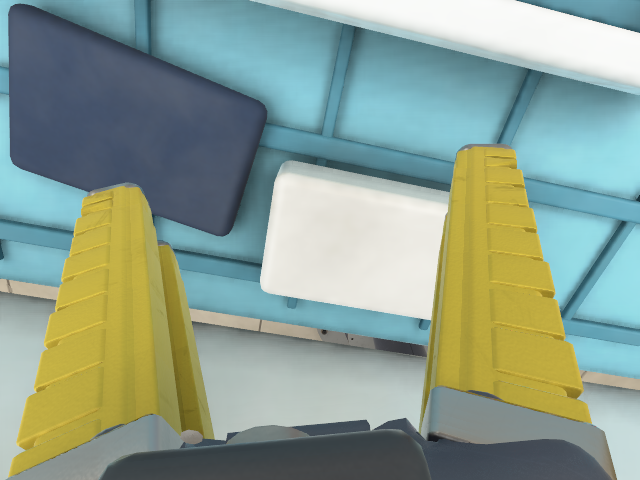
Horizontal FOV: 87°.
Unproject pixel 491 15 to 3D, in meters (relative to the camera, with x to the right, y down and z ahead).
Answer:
(0.078, -0.103, 0.154)

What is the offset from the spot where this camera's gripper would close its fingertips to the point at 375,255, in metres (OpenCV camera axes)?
(0.044, 0.024, 0.075)

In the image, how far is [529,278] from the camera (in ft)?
0.246

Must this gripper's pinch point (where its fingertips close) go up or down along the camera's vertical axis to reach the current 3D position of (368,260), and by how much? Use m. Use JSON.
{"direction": "down", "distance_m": 0.028}

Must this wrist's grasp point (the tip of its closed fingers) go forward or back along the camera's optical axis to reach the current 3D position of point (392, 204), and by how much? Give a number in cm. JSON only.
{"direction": "forward", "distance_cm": 6.0}

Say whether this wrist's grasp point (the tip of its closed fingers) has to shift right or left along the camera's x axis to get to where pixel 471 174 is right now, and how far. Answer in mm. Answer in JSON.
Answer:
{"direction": "right", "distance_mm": 58}

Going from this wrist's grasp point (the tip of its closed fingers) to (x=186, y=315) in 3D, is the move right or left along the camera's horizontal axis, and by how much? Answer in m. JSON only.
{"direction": "left", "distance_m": 0.042}

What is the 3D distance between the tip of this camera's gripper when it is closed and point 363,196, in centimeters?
6.8

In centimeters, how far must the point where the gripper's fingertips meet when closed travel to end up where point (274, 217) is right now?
6.8

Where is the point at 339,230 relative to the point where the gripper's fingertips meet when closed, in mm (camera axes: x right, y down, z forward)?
(20, 8, 67)

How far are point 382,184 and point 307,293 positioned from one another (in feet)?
0.297

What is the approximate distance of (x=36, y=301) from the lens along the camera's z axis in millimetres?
299

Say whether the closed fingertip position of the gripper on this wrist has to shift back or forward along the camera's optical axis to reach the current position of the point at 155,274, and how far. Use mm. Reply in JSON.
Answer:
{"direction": "back", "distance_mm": 46}

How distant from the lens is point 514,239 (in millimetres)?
85

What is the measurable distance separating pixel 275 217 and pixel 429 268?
0.108 m

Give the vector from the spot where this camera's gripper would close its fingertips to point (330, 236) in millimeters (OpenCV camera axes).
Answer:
(14, 12, 69)

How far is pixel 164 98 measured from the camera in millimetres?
201

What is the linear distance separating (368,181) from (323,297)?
0.281ft

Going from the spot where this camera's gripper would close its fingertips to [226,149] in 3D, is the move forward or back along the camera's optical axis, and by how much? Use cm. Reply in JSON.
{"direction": "forward", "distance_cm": 6.9}

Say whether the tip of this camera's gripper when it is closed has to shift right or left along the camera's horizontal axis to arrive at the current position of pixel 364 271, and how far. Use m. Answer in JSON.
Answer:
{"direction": "right", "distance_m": 0.037}
